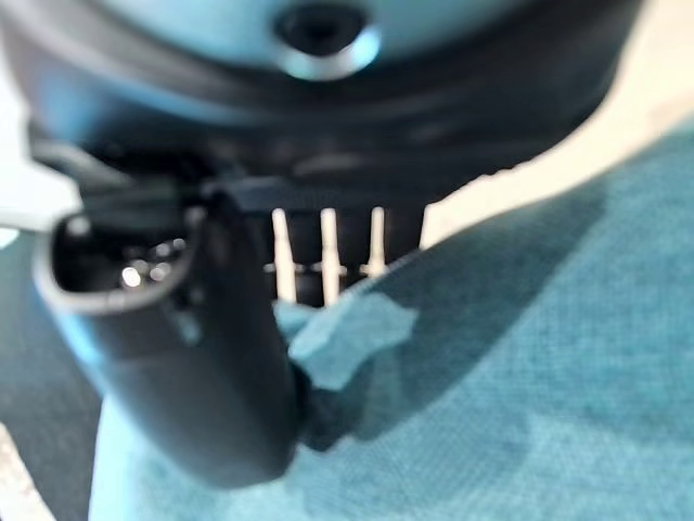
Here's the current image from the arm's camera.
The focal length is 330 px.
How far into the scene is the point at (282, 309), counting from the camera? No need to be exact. I'd say 13 centimetres.
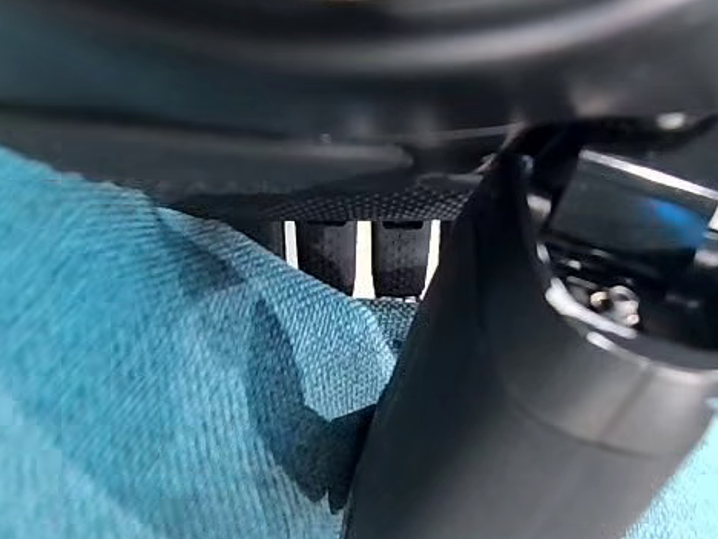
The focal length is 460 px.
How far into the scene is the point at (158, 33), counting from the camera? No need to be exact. I'd say 6 centimetres.
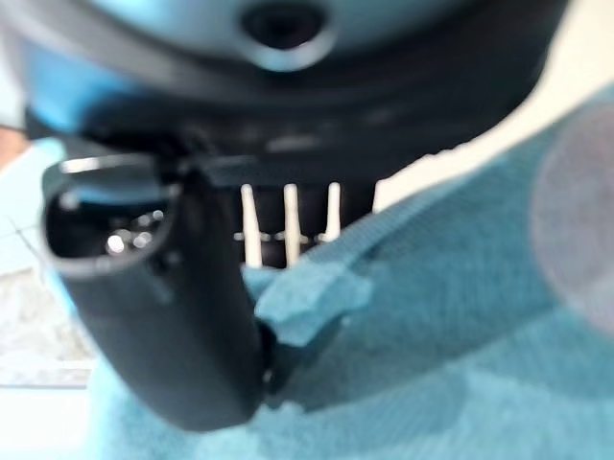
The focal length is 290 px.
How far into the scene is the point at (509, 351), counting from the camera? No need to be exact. I'd say 9 centimetres.
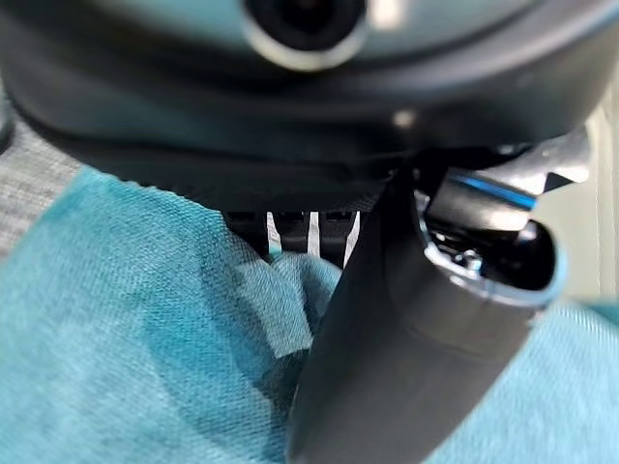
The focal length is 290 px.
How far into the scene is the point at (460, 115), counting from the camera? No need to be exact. I'd say 5 centimetres.
